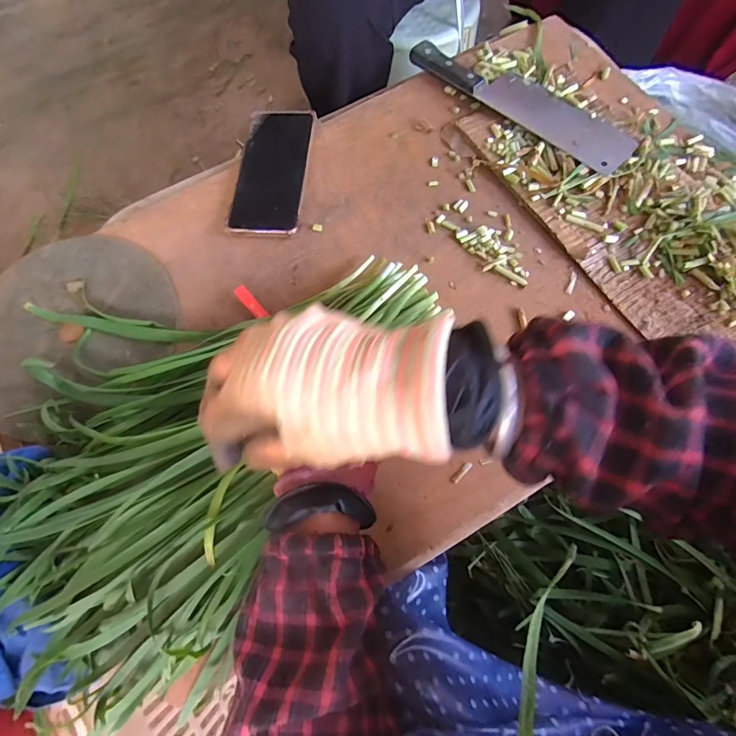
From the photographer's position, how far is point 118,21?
3.363 feet

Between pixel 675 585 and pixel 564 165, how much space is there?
0.41m

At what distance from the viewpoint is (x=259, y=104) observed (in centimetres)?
97.6

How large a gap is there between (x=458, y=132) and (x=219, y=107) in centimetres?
76.0

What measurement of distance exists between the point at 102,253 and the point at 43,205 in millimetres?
679

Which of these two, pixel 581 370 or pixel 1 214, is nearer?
pixel 581 370

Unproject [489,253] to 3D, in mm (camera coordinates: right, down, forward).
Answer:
(122, -115, 421)

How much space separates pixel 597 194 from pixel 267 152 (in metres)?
0.35

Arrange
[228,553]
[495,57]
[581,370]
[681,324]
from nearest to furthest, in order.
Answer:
[581,370]
[228,553]
[681,324]
[495,57]

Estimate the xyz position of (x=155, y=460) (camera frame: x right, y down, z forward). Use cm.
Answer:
(-16.8, 7.3, 32.9)

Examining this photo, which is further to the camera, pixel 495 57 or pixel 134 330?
pixel 495 57

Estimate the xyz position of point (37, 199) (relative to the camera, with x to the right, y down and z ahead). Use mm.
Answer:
(-725, -370, 916)

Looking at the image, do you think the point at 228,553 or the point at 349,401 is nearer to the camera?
the point at 349,401

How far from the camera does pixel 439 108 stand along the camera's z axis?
1.578 ft

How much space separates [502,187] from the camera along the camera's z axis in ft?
1.46

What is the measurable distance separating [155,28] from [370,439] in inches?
51.70

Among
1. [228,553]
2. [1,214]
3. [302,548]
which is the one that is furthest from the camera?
[1,214]

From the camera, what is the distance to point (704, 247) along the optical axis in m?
0.40

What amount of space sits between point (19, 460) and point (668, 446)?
1.434 ft

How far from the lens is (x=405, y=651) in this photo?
11.57 inches

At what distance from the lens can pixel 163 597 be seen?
11.60 inches

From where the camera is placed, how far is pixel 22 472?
334 millimetres

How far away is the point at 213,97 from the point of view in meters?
0.98
